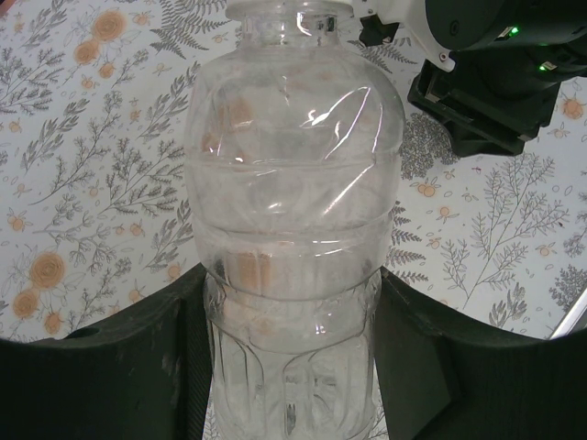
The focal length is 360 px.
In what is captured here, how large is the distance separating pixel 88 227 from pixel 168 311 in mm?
351

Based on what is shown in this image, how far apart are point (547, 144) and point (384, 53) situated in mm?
187

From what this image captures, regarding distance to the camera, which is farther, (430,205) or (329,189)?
(430,205)

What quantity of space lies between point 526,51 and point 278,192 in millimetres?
208

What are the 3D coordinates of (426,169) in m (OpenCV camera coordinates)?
(0.136, -0.052, 0.358)

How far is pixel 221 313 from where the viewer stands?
108mm

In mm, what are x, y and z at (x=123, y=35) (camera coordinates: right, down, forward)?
(-198, -220, 422)

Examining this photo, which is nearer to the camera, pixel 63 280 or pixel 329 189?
pixel 329 189

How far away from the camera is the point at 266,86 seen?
9.0cm

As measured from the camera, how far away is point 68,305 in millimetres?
374

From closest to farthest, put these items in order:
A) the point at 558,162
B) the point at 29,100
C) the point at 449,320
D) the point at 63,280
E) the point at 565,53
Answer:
the point at 449,320
the point at 565,53
the point at 558,162
the point at 63,280
the point at 29,100

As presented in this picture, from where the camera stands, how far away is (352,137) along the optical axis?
0.300 ft

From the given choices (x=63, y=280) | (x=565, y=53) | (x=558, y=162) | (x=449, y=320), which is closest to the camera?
(x=449, y=320)

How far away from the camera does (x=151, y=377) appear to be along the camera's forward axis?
0.245ft

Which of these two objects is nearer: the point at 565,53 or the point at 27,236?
the point at 565,53

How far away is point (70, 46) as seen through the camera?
16.85 inches

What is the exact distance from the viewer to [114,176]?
0.393 m

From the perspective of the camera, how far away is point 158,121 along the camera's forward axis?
399mm

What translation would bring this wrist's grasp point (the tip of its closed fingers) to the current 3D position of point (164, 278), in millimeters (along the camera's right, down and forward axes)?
(-130, 40, 219)

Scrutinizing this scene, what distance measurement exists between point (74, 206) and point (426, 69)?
373 millimetres

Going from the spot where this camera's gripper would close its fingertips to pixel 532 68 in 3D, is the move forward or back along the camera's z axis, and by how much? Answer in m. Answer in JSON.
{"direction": "forward", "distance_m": 0.066}

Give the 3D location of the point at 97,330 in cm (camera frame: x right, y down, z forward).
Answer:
(-4.2, 2.4, 7.7)

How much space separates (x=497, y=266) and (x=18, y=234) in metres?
0.500

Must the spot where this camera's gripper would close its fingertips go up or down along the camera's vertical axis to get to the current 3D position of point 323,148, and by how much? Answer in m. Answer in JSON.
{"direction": "up", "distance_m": 0.037}

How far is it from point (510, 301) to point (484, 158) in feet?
0.456

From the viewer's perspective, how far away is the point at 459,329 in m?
0.075

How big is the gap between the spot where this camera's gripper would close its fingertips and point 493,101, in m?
0.199
